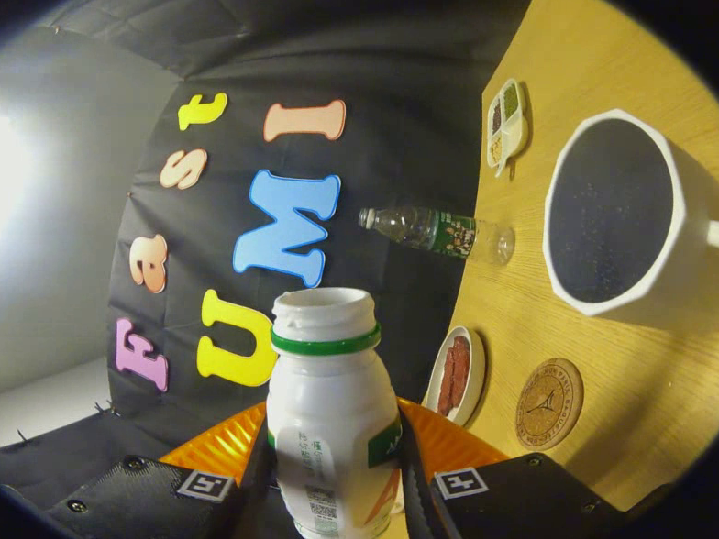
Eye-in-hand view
Give me the depth of the white bottle at (331,408). (Unit: centimetres)
The depth is 8.8 cm.

Distance between the divided snack tray at (505,122) and the spot at pixel (127,369) please
(Unit: centimetres)
Just about 151.5 cm.

Estimate the distance between the camera and the small dish at (458,374). (Unit: centimetres)
I'd say 40.5 cm.

